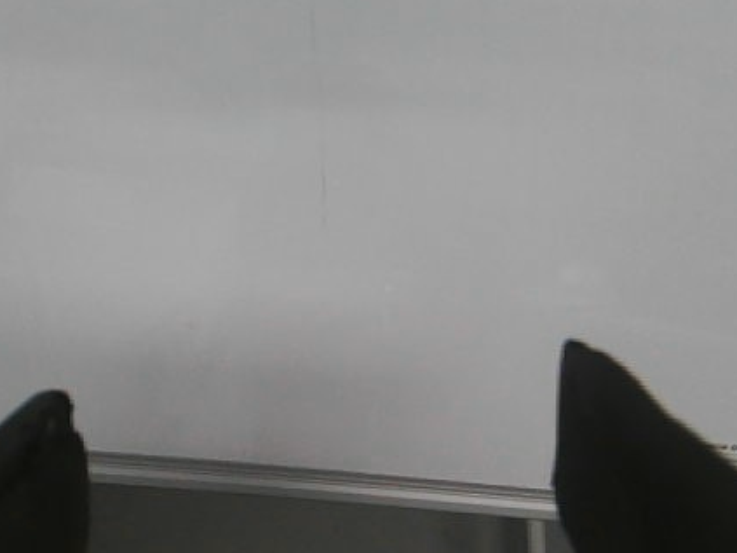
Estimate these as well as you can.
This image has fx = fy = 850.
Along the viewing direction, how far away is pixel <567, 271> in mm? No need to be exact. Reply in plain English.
Looks like 323 mm.
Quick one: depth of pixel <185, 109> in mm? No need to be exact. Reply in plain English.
280 mm or so.
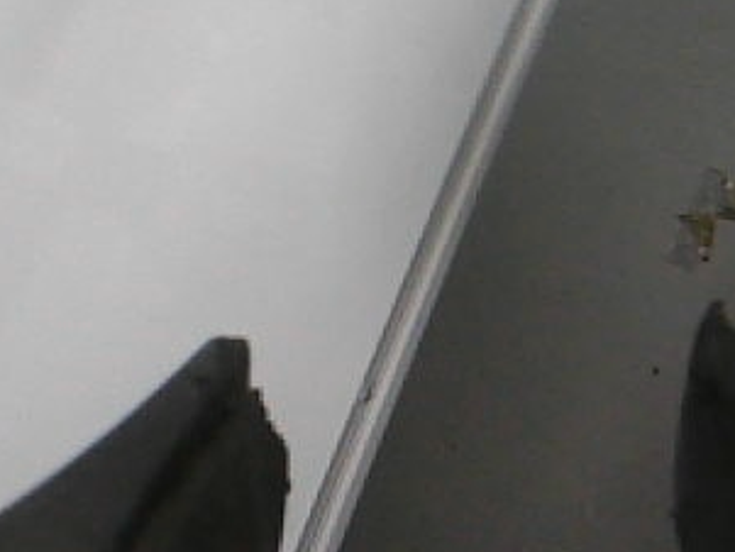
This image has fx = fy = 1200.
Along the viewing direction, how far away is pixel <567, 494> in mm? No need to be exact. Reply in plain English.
Looks like 945 mm.
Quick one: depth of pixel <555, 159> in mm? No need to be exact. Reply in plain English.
1004 mm or so.
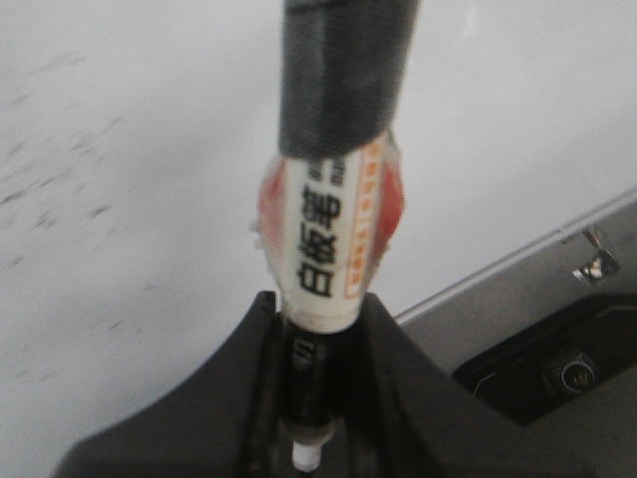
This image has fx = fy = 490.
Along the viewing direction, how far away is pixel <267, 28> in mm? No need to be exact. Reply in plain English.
Looks like 172 mm.
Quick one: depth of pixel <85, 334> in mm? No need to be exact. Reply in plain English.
250 mm or so.
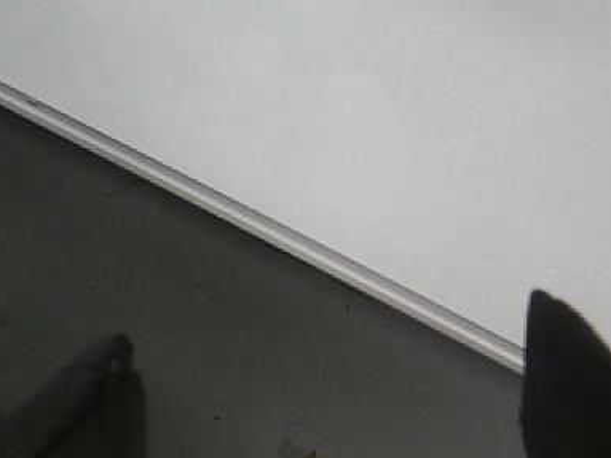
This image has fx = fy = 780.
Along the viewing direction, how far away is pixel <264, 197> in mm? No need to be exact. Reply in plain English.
Looks like 480 mm.
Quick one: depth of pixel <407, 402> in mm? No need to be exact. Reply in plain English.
1026 mm or so.
